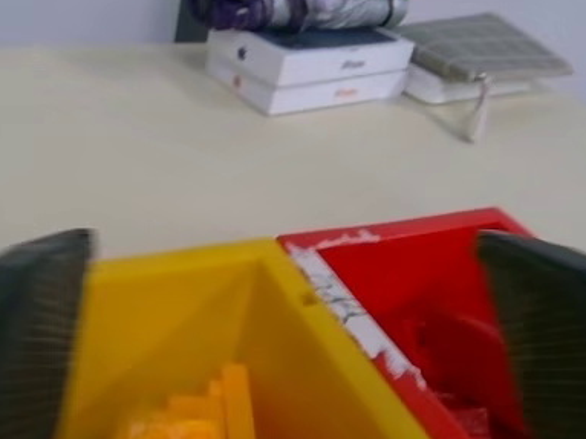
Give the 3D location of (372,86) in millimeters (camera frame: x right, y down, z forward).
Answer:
(74, -127, 581)

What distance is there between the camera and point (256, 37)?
49.6 cm

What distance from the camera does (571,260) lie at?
0.086 metres

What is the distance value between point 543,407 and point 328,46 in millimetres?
468

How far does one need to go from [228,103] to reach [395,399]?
0.375 m

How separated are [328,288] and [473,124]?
41.5 centimetres

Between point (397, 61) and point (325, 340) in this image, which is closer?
point (325, 340)

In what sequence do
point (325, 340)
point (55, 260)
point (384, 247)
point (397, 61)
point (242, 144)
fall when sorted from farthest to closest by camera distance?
point (397, 61), point (242, 144), point (384, 247), point (325, 340), point (55, 260)

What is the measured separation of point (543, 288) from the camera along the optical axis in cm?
8.7

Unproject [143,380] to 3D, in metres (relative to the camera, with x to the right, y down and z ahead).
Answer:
(-0.052, 0.056, 0.209)

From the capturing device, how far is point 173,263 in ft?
0.650

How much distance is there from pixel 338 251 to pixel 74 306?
14.7 centimetres

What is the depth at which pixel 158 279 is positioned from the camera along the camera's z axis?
0.194 meters

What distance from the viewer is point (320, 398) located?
187 mm

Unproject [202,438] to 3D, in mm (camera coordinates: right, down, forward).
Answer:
(-29, 71, 195)

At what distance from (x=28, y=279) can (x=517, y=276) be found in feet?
0.229

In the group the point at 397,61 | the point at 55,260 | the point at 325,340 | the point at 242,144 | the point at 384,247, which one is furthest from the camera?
the point at 397,61

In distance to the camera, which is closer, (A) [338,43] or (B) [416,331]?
(B) [416,331]

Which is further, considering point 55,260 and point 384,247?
point 384,247

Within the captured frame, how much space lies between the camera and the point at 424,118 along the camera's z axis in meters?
0.586

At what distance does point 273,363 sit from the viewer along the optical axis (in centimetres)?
20.8

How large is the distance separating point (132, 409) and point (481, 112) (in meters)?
0.460

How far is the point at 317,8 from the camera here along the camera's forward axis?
525 mm
